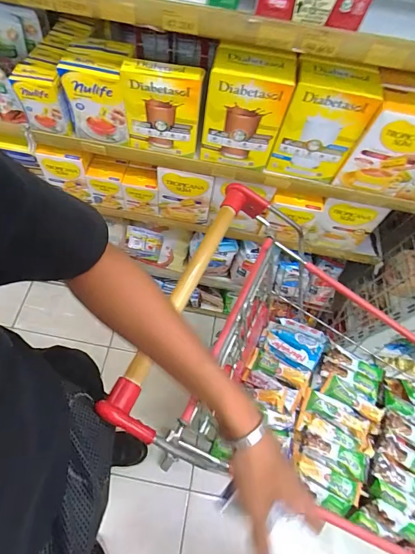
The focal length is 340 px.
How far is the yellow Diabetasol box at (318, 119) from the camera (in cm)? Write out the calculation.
Endpoints: (349, 64), (311, 179)
Physical size ≈ 22.9 cm
Size in the image = √((349 − 311)² + (179 − 64)²) = 121 px
Depth = focal length × physical size / size in the image = 340 × 22.9 / 121 = 64.3 cm
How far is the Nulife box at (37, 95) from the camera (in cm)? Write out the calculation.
Endpoints: (29, 63), (53, 134)
Physical size ≈ 14.8 cm
Size in the image = √((53 − 29)² + (134 − 63)²) = 75 px
Depth = focal length × physical size / size in the image = 340 × 14.8 / 75 = 67.1 cm
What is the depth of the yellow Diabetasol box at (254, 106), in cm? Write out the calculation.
Endpoints: (257, 49), (238, 165)
Physical size ≈ 22.3 cm
Size in the image = √((257 − 238)² + (165 − 49)²) = 118 px
Depth = focal length × physical size / size in the image = 340 × 22.3 / 118 = 64.3 cm
